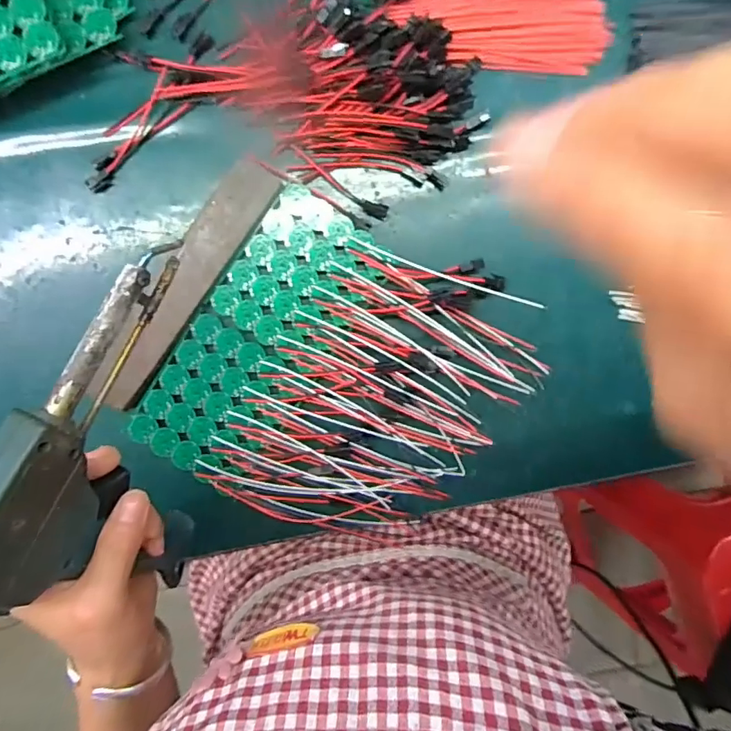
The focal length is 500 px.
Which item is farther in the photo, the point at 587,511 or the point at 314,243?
the point at 587,511

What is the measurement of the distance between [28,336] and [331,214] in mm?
244

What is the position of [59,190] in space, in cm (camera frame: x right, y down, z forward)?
(-21.9, -12.5, 35.5)

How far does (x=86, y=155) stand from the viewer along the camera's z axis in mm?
347

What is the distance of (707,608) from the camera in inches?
26.06

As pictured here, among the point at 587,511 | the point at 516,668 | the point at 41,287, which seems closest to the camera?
the point at 516,668

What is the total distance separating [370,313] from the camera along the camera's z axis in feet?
1.174

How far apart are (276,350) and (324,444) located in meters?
0.077

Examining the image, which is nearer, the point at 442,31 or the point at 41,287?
the point at 442,31

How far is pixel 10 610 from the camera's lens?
0.239m

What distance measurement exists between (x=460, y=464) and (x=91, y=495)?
248mm

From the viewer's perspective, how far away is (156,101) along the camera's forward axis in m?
0.345

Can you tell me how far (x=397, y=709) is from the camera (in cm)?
22.9

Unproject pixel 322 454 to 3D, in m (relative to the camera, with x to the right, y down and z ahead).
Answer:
(-0.031, 0.064, 0.359)

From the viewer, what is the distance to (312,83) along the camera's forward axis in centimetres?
33.1

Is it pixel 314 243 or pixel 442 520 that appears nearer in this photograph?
pixel 314 243

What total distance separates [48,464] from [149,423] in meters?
0.142

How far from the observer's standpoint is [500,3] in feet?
1.118

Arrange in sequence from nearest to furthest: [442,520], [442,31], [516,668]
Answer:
[516,668], [442,31], [442,520]

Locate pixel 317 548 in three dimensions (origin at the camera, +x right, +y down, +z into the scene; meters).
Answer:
(-0.042, 0.159, 0.431)

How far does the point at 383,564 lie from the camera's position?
41.0 cm

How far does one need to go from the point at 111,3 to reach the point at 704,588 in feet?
2.913

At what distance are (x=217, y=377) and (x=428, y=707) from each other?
24.5 centimetres
